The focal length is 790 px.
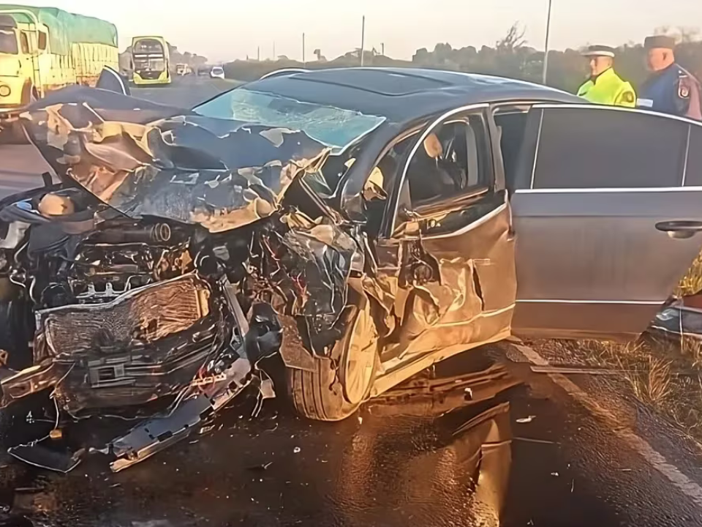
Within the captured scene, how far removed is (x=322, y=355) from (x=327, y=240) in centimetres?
53

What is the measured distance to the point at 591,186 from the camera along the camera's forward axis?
4023 mm

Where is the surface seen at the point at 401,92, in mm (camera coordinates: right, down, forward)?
(253, -863, 3989)

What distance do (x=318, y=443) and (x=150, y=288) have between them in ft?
3.38

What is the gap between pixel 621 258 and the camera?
4017mm

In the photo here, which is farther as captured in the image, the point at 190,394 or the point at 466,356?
the point at 466,356

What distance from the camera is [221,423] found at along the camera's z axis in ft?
12.2

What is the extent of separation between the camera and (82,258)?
3.33 meters

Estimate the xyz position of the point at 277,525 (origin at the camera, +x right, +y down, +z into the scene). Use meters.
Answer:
(-0.28, 0.98, 2.95)

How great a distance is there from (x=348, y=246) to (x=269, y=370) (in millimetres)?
896

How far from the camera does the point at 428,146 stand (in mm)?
3695

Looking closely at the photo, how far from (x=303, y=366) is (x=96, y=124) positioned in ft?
4.46

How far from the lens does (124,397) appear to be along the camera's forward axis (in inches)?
133

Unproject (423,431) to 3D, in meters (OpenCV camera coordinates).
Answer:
(0.34, 0.79, 3.74)

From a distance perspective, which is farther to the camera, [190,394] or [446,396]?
[446,396]

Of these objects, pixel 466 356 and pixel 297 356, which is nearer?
pixel 297 356

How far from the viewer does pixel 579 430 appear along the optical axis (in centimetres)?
384

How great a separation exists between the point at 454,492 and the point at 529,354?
5.76 ft

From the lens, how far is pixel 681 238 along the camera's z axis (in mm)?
3973

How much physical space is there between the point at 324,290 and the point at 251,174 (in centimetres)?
58

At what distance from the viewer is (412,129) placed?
11.9ft
